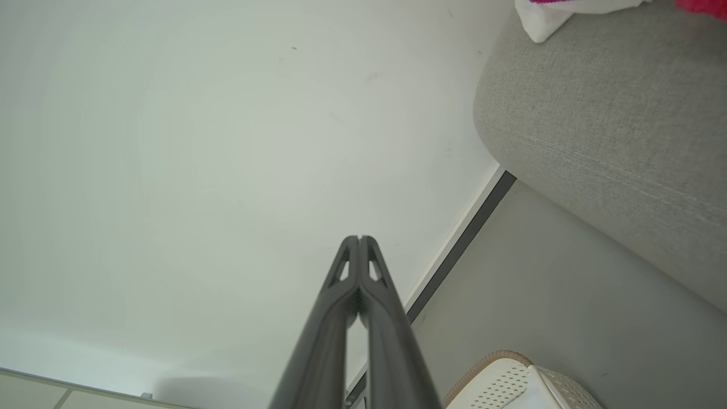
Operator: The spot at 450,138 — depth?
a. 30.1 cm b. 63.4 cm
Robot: b. 63.4 cm
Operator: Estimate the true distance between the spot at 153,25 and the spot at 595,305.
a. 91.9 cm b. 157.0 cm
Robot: a. 91.9 cm
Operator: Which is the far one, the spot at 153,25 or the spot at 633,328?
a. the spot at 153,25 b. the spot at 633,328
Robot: a. the spot at 153,25
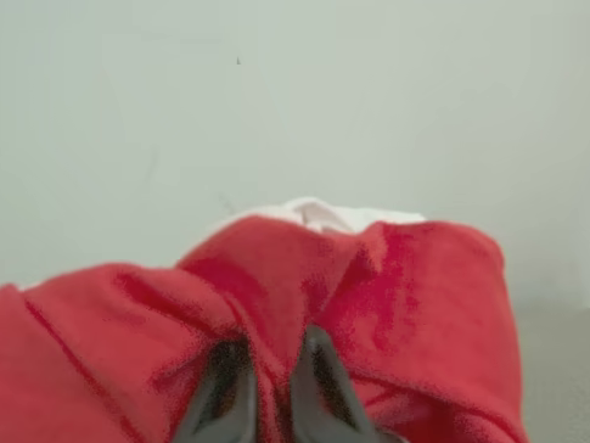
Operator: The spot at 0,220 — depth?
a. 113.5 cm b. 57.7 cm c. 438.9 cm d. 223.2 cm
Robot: b. 57.7 cm
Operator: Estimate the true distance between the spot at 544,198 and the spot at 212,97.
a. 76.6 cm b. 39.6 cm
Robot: a. 76.6 cm
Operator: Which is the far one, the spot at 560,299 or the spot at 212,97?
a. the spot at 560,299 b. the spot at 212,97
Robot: a. the spot at 560,299
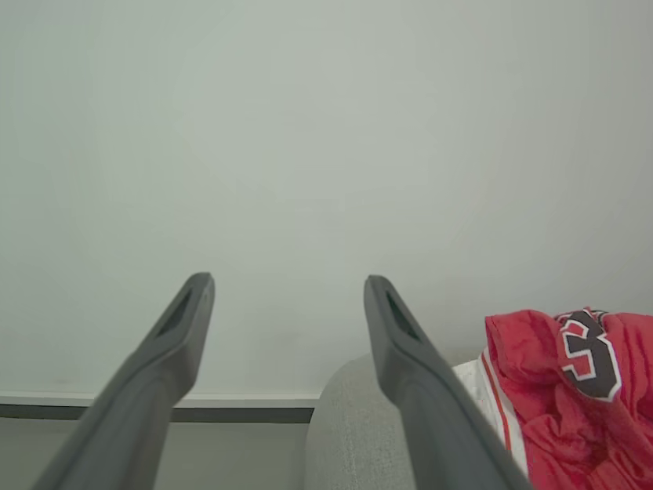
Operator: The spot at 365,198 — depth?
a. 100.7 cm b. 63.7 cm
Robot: b. 63.7 cm
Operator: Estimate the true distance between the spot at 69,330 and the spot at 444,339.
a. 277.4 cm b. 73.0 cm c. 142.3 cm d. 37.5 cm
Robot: b. 73.0 cm
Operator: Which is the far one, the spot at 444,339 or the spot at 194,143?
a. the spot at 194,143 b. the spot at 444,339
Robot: b. the spot at 444,339
